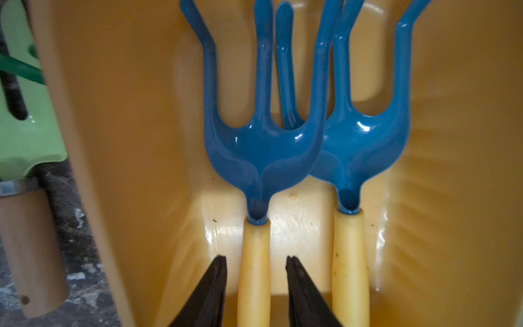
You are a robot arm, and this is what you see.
Please estimate the fingertips' distance from the rake at pixel x=263, y=153. In cm, please. Return JSON.
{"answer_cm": 5.8}
